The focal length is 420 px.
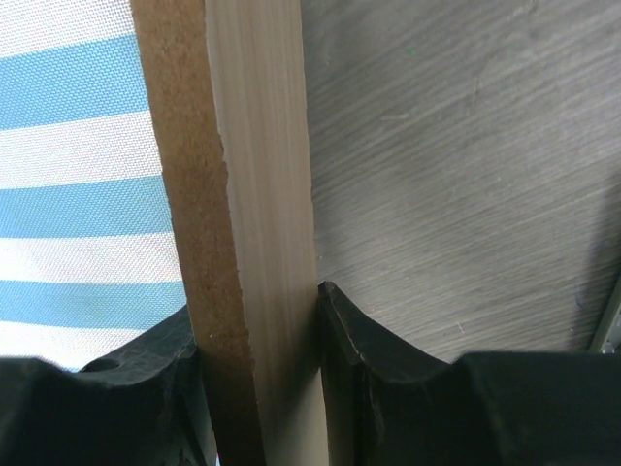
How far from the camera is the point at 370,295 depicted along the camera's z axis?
0.228 metres

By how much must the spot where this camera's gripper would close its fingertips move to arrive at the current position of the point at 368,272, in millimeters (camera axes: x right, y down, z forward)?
(43, 1, 75)

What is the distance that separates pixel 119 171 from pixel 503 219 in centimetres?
19.5

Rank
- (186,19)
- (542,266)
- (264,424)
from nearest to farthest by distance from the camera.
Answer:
(186,19) → (264,424) → (542,266)

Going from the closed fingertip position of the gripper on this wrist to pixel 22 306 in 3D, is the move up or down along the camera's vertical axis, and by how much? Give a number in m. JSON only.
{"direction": "down", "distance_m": 0.031}

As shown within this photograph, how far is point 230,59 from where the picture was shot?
0.251ft

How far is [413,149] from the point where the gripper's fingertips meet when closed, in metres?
0.096

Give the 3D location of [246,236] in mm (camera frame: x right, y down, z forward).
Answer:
(-13, 1, 83)

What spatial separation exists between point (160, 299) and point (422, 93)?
18.3cm

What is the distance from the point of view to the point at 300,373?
0.392 feet

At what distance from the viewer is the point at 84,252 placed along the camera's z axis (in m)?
0.247

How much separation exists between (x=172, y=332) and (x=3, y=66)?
0.207m

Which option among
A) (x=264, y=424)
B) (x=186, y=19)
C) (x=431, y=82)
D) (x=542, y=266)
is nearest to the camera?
(x=186, y=19)

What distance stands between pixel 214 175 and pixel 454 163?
0.486ft

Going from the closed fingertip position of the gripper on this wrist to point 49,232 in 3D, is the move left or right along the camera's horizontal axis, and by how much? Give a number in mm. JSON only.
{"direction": "left", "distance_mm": 147}

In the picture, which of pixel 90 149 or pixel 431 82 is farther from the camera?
pixel 90 149

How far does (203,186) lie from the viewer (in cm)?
7.5

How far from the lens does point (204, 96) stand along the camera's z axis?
0.070 meters

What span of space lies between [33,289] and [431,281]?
0.252 m

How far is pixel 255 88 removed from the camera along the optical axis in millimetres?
89

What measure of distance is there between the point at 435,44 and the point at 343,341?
0.143 metres

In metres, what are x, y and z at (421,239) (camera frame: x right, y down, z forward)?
(0.055, 0.003, 0.212)

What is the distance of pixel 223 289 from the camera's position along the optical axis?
0.265ft

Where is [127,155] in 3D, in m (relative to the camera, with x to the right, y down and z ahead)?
(-0.097, -0.041, 0.216)

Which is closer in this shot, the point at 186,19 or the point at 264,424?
the point at 186,19

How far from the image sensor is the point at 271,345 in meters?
0.096

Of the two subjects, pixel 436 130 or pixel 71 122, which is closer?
pixel 436 130
